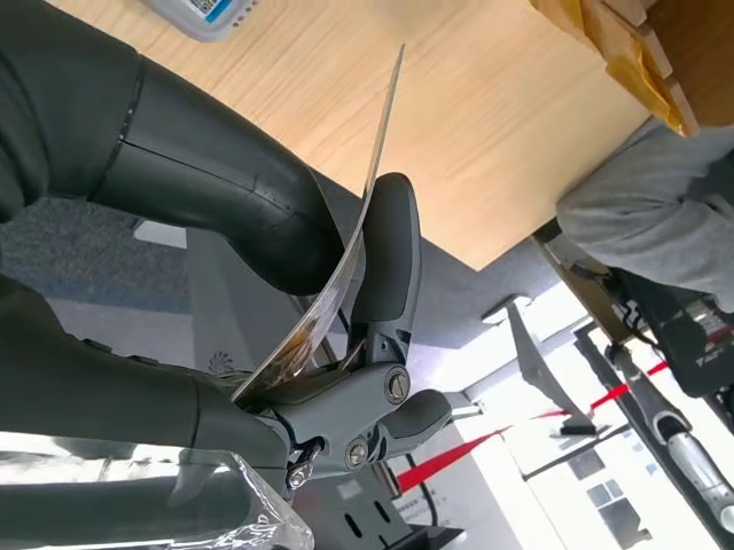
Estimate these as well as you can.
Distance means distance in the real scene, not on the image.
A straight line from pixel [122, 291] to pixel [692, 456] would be 186.0 centimeters long.
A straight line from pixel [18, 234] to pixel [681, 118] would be 137.2 centimeters long.
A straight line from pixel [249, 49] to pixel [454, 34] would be 12.1 centimeters long.
